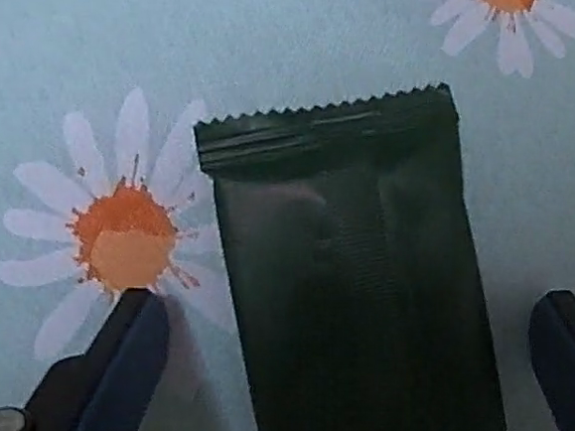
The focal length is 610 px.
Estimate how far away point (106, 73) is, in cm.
12.1
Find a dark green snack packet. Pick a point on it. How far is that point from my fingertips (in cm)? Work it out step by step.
Where the fingertips would meet: pixel (350, 309), depth ≈ 12.9 cm
Dark green snack packet: pixel (363, 343), depth ≈ 10.8 cm
Ahead = object depth - fingertip depth = 10.8 - 12.9 = -2.1 cm
Right of the fingertips ≈ 0.2 cm
Down from the fingertips ≈ 0.1 cm
Total distance = sqrt(ahead^2 + right^2 + down^2) = sqrt((-2.1)^2 + 0.2^2 + 0.1^2) = 2.1 cm
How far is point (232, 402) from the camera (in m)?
0.108
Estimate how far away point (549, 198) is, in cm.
11.5
